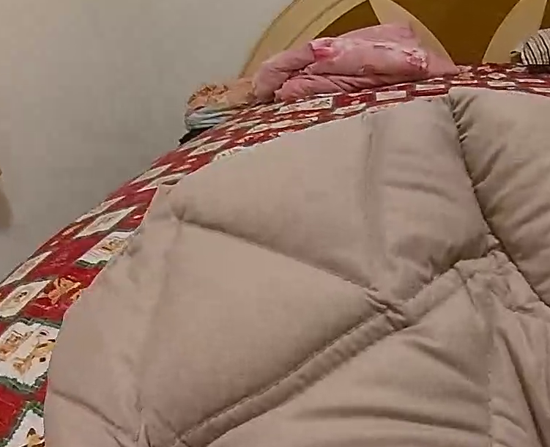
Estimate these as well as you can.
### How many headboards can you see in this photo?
One

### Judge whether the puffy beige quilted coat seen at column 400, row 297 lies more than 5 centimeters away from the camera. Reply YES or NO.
YES.

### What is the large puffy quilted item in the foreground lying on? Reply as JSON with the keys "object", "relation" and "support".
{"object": "puffy quilted item", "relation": "on", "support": "bed with a red patterned cover"}

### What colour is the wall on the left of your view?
Off-white or light grey

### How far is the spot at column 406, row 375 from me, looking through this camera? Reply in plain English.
The distance from the camera to the spot at column 406, row 375 is 9.8 centimeters.

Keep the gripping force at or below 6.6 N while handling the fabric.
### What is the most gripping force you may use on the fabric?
The gripping force may be at most 6.6 N.

